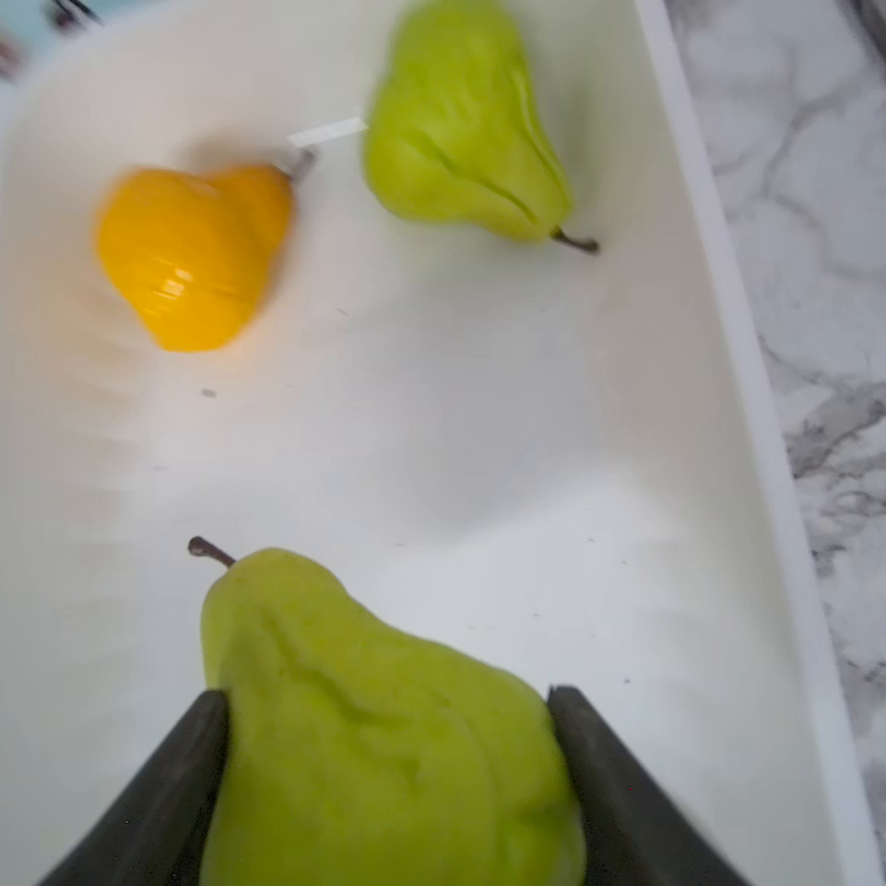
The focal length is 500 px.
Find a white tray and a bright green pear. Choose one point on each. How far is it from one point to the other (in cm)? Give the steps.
White tray: at (482, 416), depth ~ 20.0 cm
Bright green pear: at (398, 773), depth ~ 6.9 cm
Offset across the image ~ 6.6 cm
Depth offset = 20.0 - 6.9 = 13.1 cm
Straight-line distance = sqrt(offset across the image**2 + depth offset**2) = sqrt(6.6**2 + 13.1**2) = 14.7 cm
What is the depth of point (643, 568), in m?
0.177
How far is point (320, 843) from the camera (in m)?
0.066
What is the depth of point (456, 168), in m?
0.172
